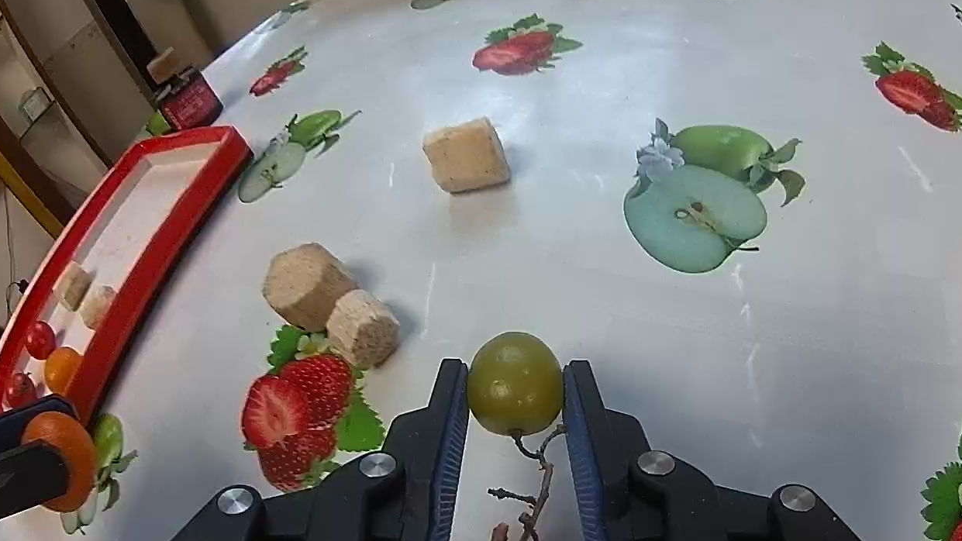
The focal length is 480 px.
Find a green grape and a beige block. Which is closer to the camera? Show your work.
Green grape: at (514, 384), depth ~ 11.1 cm
Beige block: at (467, 153), depth ~ 20.7 cm
Depths: 11.1 < 20.7
Answer: green grape
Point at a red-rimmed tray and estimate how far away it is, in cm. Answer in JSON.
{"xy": [135, 223], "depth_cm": 31.4}
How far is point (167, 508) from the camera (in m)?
0.153
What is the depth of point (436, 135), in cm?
21.1
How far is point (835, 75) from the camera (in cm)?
22.1
